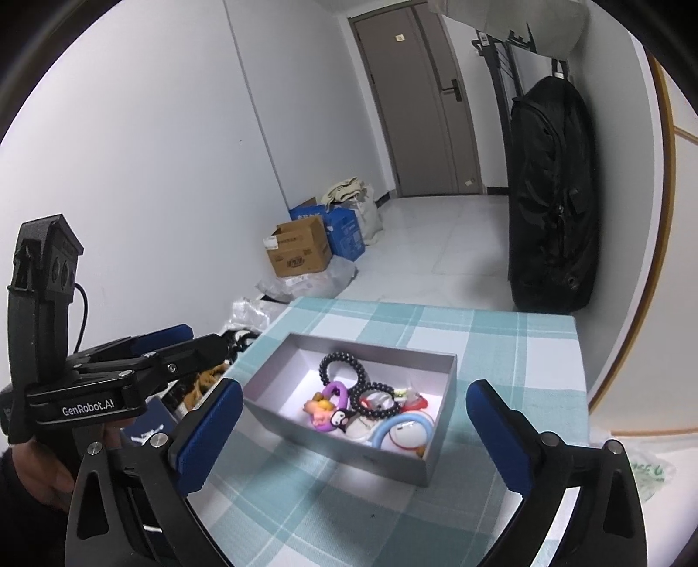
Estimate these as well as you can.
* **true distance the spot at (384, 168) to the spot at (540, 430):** 260.6 centimetres
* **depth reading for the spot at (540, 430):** 17.6 centimetres
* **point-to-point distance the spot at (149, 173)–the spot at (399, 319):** 105.7 centimetres
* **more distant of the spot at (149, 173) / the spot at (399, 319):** the spot at (149, 173)
